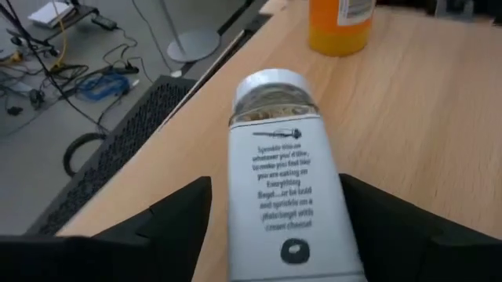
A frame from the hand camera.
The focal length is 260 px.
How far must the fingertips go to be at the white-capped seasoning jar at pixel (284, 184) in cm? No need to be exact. Around 2 cm.
